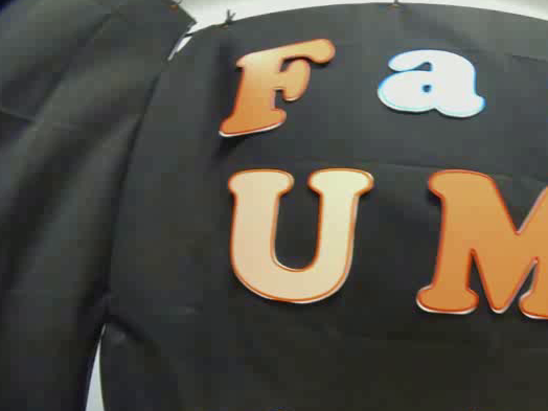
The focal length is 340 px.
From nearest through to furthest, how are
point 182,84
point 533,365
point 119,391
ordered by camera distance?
point 533,365
point 119,391
point 182,84

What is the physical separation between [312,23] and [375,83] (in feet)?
1.278

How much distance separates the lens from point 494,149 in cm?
60.2

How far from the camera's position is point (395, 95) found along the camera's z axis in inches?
29.18

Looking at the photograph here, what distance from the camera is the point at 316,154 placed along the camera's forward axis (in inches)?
29.77

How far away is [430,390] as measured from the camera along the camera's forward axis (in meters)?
0.520

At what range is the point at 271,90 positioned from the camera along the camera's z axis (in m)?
0.891

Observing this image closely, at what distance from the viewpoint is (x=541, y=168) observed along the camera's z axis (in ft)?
1.786

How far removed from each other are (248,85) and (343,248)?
611 millimetres

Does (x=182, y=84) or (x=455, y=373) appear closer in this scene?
(x=455, y=373)

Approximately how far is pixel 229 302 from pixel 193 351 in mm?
172

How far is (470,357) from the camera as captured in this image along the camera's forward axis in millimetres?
508

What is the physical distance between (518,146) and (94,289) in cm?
101.5

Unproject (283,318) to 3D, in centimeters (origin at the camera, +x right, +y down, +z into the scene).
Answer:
(1.3, 26.9, 67.5)

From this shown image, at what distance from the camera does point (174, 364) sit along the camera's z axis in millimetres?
707

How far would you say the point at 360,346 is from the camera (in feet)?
1.962

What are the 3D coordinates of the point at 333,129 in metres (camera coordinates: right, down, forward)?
(0.127, -0.205, 0.762)

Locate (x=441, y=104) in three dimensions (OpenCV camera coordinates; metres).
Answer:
(0.367, -0.291, 0.689)

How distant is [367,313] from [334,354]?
0.123 m

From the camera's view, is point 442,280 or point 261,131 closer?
point 442,280

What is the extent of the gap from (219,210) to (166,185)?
0.164m

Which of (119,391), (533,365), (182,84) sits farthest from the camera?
(182,84)
